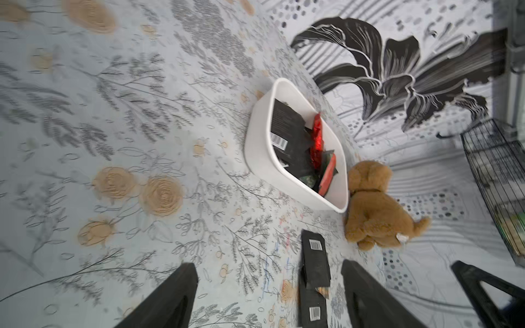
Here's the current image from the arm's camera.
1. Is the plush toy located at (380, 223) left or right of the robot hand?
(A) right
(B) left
(A) right
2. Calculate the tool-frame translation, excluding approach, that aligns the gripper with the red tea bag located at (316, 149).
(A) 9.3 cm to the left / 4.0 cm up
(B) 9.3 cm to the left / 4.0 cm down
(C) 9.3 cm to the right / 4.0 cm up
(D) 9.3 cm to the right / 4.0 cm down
(D) 9.3 cm to the right / 4.0 cm down
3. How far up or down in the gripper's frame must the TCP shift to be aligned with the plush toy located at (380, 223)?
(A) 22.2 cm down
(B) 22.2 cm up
(A) 22.2 cm down
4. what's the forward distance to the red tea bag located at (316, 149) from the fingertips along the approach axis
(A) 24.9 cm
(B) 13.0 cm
(A) 24.9 cm
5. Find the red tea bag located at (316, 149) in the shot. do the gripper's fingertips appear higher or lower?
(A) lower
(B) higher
(A) lower
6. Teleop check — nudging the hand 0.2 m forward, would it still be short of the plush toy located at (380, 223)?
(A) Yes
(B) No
(A) Yes
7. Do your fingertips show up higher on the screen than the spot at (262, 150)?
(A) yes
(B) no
(B) no
